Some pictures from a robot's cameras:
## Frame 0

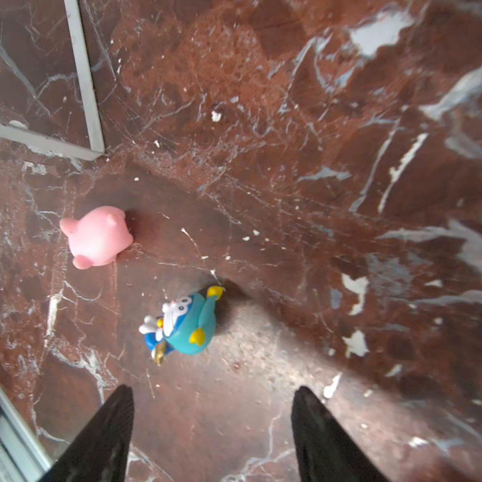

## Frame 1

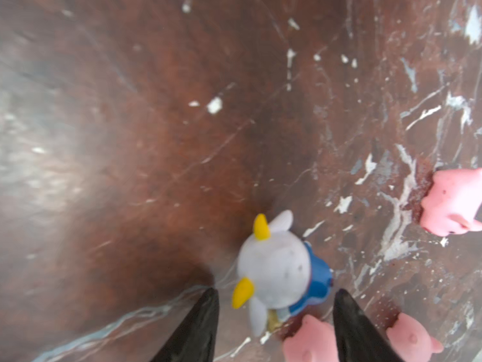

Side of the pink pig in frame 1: right.
